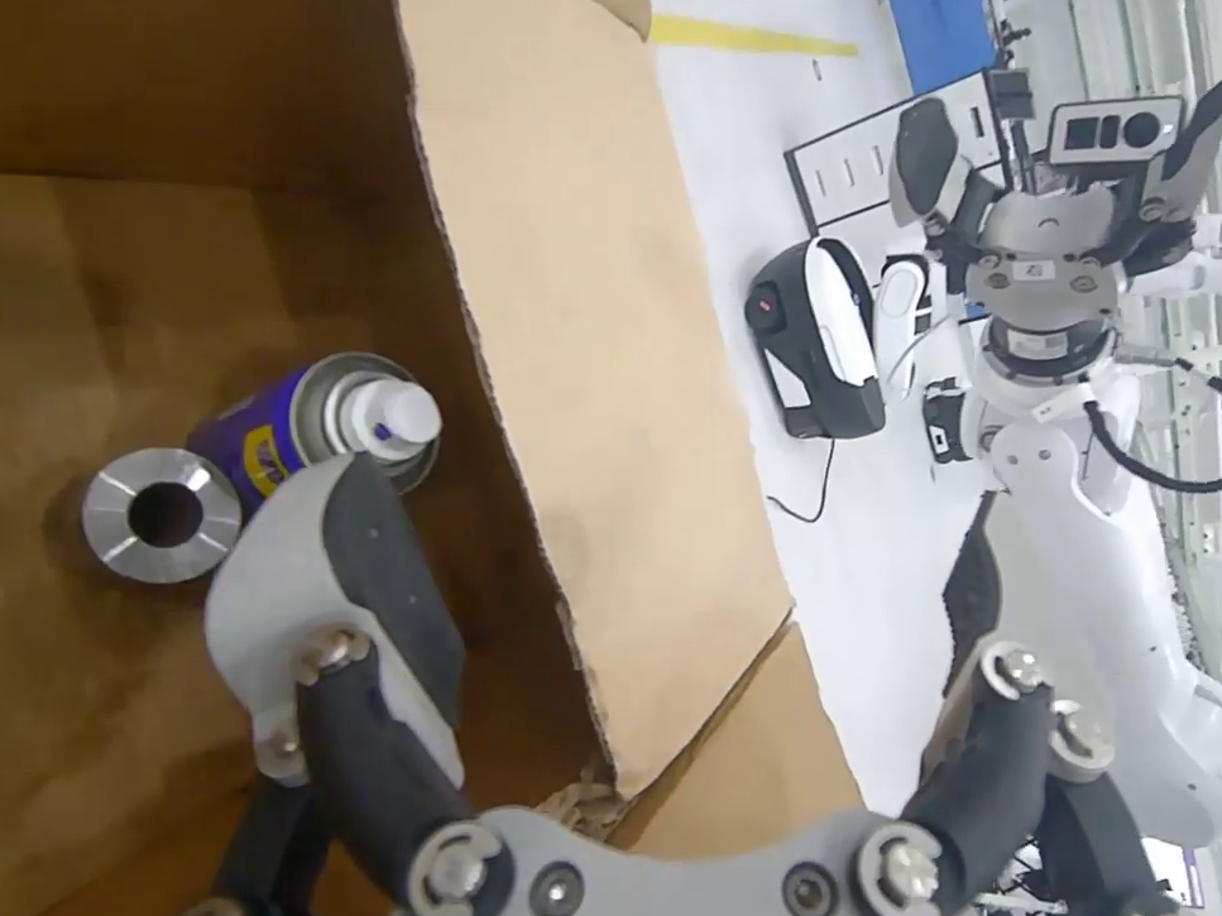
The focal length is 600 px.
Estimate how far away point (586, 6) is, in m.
0.184
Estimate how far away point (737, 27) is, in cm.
249.0
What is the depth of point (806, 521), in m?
2.310
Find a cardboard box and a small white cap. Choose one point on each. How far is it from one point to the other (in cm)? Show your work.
Cardboard box: pixel (173, 149), depth: about 19.1 cm
Small white cap: pixel (393, 418), depth: about 15.7 cm
Gap in the image plane: about 13.3 cm
Depth gap = 19.1 - 15.7 = 3.4 cm
Total distance = sqrt(gap in the image plane^2 + depth gap^2) = sqrt(13.3^2 + 3.4^2) = 13.7 cm
